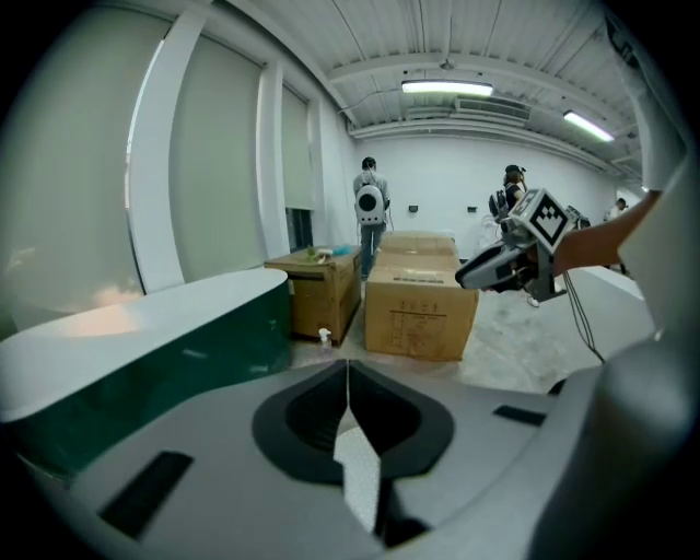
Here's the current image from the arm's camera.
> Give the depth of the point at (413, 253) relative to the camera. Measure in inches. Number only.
41.2
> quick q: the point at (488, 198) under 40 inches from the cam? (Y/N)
N
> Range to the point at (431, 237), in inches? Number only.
42.3
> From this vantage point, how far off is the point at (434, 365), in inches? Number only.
30.7
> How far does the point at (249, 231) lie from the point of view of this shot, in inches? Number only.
47.3
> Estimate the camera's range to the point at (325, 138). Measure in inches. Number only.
69.0
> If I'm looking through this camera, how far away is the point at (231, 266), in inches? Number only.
42.3
